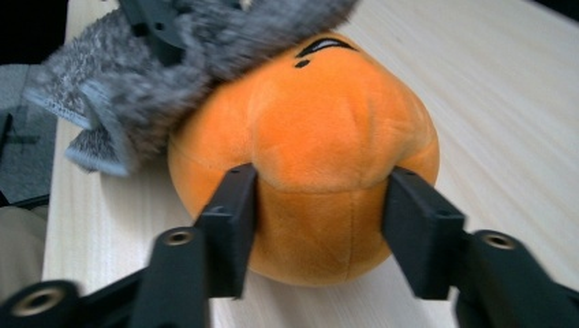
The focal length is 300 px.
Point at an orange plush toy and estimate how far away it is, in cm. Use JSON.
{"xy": [320, 119], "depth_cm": 8.3}
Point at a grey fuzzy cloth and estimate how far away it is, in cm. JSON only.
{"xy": [105, 85], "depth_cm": 11.4}
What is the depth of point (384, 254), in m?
0.099
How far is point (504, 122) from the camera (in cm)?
25.8
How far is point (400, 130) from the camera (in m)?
0.089
